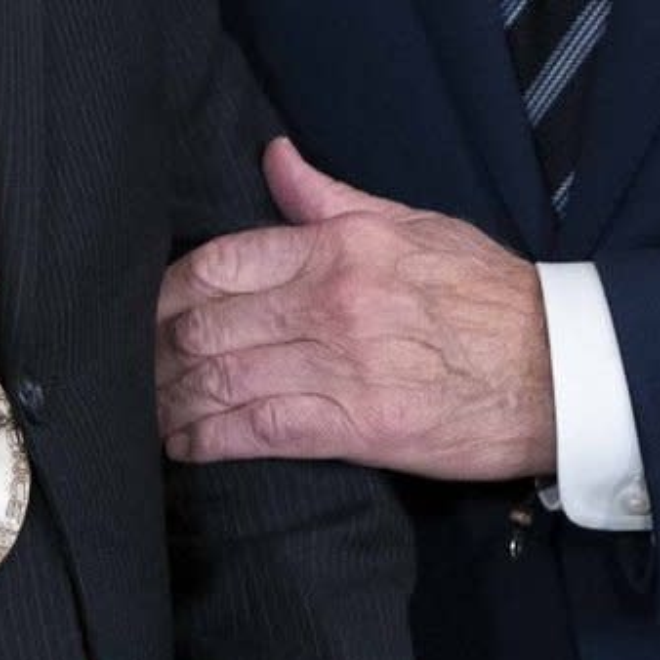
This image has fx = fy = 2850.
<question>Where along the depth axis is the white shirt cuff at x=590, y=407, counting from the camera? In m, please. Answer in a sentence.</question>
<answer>That's 0.997 meters.</answer>
